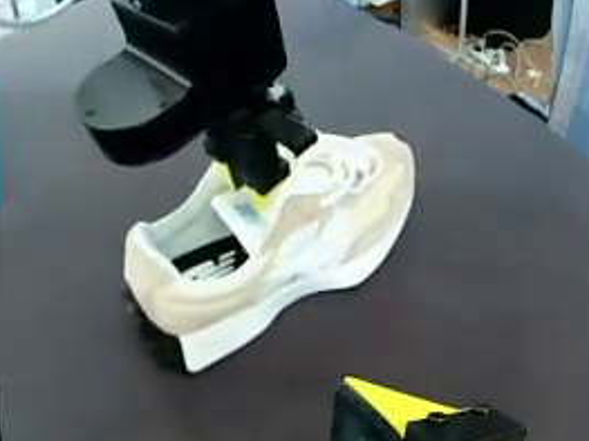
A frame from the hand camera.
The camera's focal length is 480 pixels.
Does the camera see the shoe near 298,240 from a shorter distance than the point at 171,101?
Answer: No
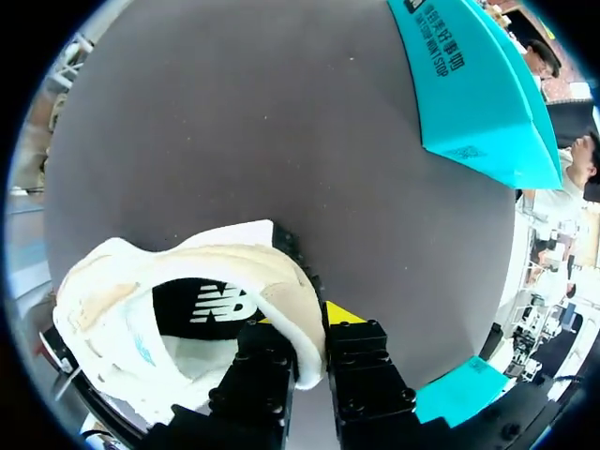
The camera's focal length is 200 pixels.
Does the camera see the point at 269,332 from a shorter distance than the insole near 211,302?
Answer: Yes
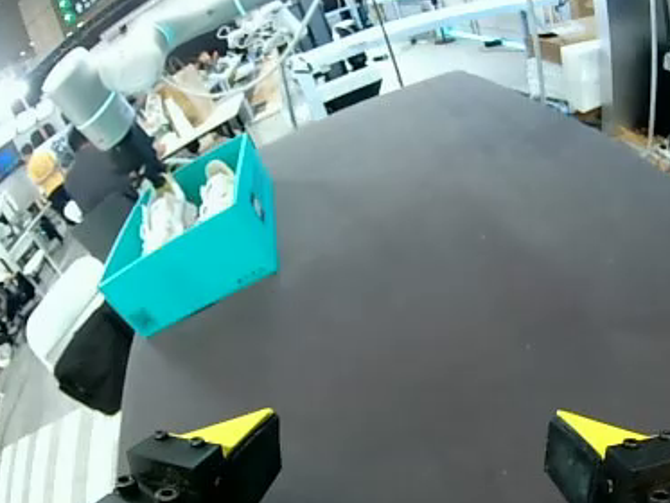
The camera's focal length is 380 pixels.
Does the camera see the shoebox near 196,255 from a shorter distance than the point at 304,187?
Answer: Yes
